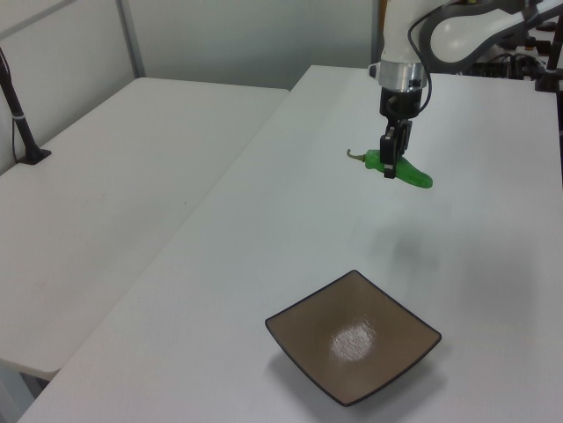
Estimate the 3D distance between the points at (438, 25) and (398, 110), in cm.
19.5
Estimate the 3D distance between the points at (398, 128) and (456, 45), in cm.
21.4
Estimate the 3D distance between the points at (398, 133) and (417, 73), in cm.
11.6
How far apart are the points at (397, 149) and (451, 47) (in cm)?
25.2
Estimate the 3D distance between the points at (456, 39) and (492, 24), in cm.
5.4
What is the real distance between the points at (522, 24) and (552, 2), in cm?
4.6
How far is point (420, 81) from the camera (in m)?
0.964
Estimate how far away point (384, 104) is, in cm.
100.1
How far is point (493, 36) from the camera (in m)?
0.808
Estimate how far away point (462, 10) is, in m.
0.813
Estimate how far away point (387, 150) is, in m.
1.007
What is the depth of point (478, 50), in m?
0.822
